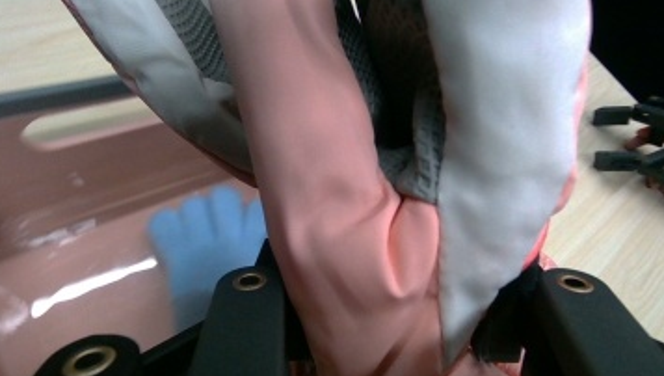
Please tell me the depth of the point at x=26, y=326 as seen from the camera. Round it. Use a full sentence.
The z-distance from the camera to the point at x=26, y=326 is 8 inches.

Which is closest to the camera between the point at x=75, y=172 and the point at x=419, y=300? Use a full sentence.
Between the point at x=75, y=172 and the point at x=419, y=300, the one closer to the camera is the point at x=419, y=300.

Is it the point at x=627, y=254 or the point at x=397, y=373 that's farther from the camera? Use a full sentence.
Between the point at x=627, y=254 and the point at x=397, y=373, the object deeper in the scene is the point at x=627, y=254.

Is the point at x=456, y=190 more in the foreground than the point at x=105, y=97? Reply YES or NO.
YES.

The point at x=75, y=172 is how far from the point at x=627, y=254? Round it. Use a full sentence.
Measured in 3D, the distance from the point at x=627, y=254 to the point at x=75, y=172 is 19 inches.

